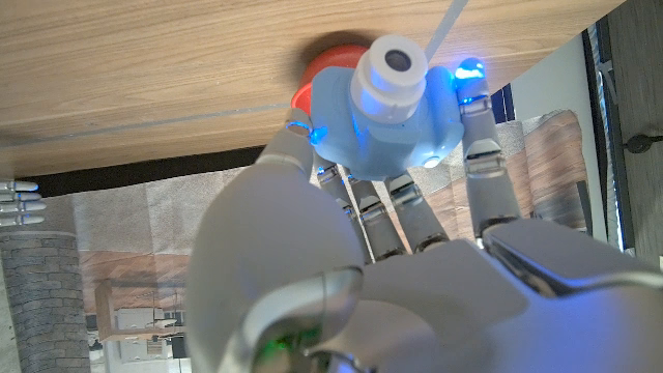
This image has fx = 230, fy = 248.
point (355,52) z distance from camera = 27.8cm
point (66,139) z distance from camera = 48.7cm
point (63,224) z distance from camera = 68.7cm
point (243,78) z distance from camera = 34.7cm
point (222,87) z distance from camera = 36.5cm
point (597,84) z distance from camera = 135.0cm
